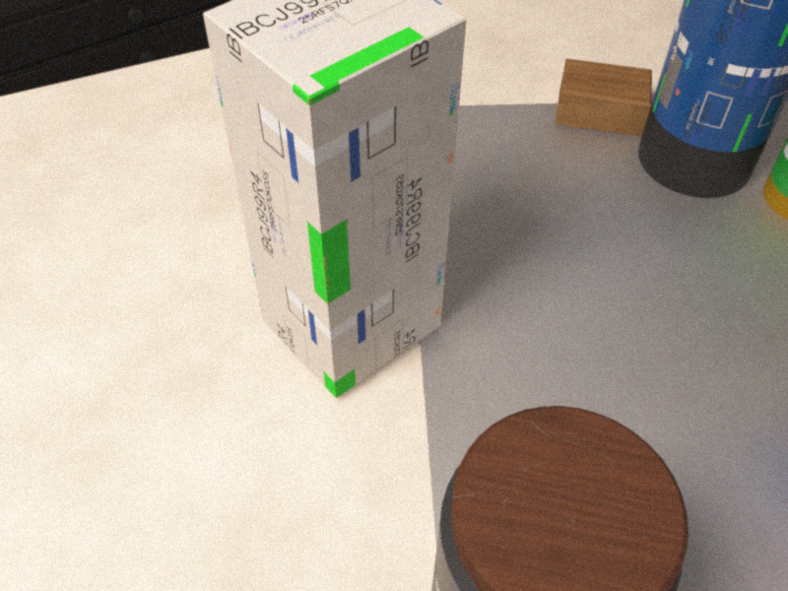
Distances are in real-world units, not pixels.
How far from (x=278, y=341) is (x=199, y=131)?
7.64 inches

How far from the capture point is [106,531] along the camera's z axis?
398 mm

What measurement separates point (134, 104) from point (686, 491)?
0.449 meters

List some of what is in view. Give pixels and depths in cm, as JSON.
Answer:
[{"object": "box", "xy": [343, 168], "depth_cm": 32.4}]

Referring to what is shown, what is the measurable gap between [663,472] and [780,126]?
1.320 ft

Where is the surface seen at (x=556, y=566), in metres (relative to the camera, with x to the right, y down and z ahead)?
(0.050, 0.083, 0.254)

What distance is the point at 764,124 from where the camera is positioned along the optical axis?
0.497m

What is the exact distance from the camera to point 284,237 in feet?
1.236

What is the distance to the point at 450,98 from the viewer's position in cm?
34.3

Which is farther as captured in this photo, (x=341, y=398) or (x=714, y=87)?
(x=714, y=87)

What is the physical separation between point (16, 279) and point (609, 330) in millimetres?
352

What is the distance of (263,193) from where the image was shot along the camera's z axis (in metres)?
0.368

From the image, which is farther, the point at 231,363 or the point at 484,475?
the point at 231,363

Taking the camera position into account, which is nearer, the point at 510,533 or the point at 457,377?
the point at 510,533

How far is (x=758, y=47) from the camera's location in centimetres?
45.0

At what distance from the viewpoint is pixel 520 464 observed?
0.275 m

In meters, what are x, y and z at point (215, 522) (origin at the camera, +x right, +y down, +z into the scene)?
(-0.087, 0.110, 0.402)

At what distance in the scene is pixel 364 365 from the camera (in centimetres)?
44.0
